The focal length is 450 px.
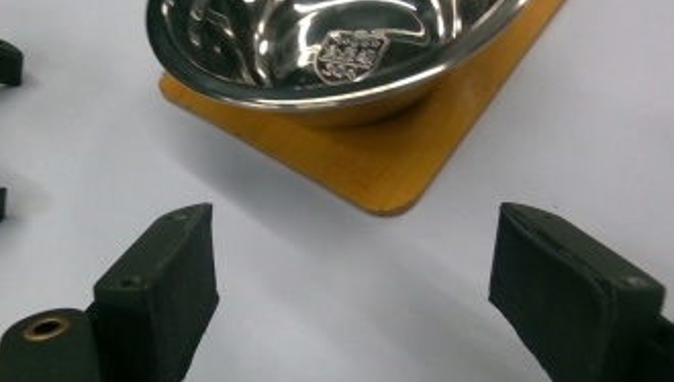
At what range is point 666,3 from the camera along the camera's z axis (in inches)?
7.23

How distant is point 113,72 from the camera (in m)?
0.228

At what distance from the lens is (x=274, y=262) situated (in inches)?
6.11

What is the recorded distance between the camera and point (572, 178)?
15.3cm

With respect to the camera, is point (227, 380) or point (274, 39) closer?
point (227, 380)

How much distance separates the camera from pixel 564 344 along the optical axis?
0.252 feet

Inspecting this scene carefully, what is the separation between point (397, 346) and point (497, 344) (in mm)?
29

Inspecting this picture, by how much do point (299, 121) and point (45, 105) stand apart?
0.147 meters

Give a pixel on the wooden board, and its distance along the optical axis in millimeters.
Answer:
(397, 154), 166 millimeters

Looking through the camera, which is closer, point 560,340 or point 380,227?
point 560,340

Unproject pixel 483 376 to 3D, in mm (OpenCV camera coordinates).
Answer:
(42, 53, 126)

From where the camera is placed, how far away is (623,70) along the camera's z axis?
0.171 metres

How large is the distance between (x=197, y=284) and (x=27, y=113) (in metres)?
0.201

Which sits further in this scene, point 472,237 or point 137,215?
point 137,215

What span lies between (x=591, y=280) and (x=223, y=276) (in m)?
0.119

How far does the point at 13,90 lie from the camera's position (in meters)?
0.238

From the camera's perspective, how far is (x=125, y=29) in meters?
0.246

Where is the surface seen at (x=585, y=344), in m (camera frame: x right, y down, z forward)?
(0.040, 0.025, 0.071)

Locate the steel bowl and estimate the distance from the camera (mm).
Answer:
[335,23], 204 mm
